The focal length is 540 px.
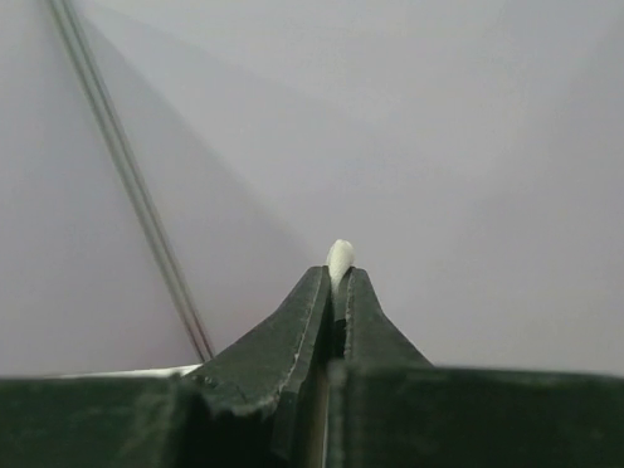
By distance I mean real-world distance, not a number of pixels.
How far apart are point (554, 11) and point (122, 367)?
0.98 m

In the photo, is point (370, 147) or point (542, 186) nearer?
point (542, 186)

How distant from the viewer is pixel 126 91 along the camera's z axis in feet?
3.44

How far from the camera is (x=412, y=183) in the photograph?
0.84m

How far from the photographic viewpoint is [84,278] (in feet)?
3.42

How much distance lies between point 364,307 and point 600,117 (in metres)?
0.69

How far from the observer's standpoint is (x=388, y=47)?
0.77 metres

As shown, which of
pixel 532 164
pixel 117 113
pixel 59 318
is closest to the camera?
pixel 532 164

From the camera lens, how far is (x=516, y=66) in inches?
27.32

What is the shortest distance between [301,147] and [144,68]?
342 mm

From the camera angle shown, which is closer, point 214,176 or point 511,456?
point 511,456

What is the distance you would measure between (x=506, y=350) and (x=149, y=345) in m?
0.71

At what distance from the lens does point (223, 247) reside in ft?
3.63

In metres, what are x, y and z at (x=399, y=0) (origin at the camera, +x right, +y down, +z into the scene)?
(0.122, -0.325, 0.731)

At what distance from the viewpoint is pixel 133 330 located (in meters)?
1.12

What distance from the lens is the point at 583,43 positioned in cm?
64.3

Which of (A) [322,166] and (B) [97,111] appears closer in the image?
(A) [322,166]

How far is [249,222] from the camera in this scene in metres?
1.04

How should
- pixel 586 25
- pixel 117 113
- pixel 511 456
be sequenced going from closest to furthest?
pixel 511 456
pixel 586 25
pixel 117 113

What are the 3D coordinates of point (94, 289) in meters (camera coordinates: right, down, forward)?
(-0.409, 0.105, 1.057)

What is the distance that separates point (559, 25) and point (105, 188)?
0.86 m

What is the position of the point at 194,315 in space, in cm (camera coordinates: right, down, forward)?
(-26.1, 18.1, 124.1)

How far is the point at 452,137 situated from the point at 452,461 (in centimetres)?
79.0
